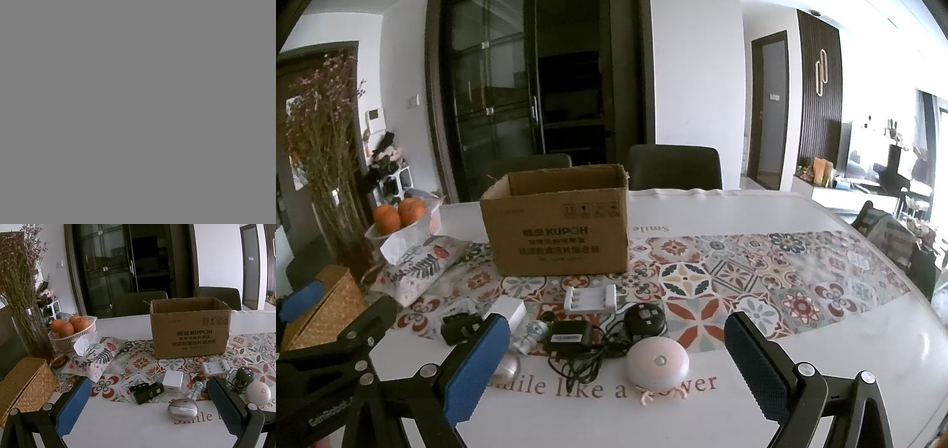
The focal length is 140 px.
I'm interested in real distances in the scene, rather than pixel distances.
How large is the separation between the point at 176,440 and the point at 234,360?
0.296 m

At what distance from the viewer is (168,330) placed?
1.203ft

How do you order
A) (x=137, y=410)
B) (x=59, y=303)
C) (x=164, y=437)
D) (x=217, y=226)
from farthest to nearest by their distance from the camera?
1. (x=59, y=303)
2. (x=217, y=226)
3. (x=137, y=410)
4. (x=164, y=437)

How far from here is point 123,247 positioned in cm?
142.2

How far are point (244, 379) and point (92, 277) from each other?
1862 millimetres

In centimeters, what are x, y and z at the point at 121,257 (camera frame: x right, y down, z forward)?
(-21.1, -93.5, 148.8)

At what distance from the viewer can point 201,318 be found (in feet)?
1.094

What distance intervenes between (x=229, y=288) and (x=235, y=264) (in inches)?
30.20

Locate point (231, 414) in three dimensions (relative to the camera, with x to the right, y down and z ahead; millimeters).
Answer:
(55, 48, 61)

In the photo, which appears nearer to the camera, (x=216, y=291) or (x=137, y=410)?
(x=137, y=410)

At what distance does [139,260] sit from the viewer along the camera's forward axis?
1.521 metres

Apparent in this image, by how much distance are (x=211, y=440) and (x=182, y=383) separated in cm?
16.5

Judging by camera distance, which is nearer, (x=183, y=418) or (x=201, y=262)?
(x=183, y=418)

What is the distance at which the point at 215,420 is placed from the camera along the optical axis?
214 millimetres

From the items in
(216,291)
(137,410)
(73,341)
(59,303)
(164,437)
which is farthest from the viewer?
(59,303)

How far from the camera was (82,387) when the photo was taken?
9.5 centimetres

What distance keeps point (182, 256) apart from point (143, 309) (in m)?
1.135

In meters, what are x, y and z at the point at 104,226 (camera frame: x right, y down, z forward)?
(-0.438, -1.334, 1.310)

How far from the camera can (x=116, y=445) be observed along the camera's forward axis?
20.9 cm

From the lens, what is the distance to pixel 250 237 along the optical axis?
191.9 cm

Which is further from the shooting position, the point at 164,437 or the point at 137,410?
the point at 137,410

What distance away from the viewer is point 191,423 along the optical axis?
22.5 cm

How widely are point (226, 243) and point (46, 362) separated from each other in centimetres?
182.5
